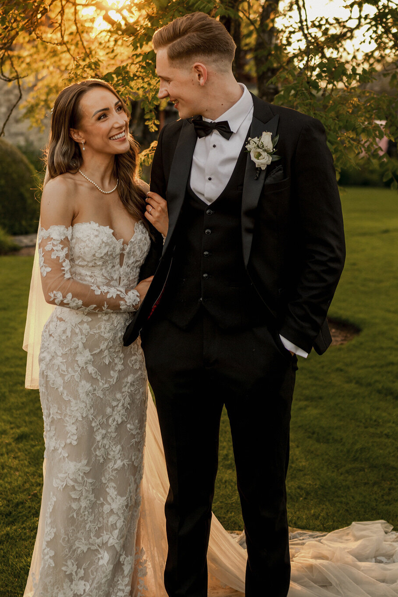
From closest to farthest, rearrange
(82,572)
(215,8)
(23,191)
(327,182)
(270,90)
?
(327,182) < (82,572) < (215,8) < (270,90) < (23,191)

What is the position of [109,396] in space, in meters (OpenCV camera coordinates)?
(-0.41, 0.44, 2.95)

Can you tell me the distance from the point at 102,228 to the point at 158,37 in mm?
813

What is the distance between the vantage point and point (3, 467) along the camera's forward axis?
183 inches

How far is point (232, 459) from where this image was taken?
16.1ft

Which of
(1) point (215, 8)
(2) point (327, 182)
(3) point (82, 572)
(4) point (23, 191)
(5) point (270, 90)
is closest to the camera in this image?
(2) point (327, 182)

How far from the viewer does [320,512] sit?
13.7 ft

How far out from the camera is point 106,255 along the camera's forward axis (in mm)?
2875

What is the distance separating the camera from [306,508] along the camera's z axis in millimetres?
4214

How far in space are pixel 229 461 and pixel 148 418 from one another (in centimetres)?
181

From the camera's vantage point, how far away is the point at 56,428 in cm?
291

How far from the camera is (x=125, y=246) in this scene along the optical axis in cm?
294

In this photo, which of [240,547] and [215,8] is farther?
[215,8]

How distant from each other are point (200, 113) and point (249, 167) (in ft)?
1.10

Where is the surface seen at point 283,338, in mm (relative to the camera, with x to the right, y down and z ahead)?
(325, 155, 2537)

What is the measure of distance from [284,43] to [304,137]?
2692 mm

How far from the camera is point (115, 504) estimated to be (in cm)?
300

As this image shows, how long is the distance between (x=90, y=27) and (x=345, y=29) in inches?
88.2

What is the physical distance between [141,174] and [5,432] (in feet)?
11.5

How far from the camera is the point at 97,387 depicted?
292 centimetres

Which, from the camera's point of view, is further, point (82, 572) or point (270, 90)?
point (270, 90)

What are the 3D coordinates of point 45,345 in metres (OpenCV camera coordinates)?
(-0.69, 0.21, 2.94)

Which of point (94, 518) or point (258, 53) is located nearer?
point (94, 518)
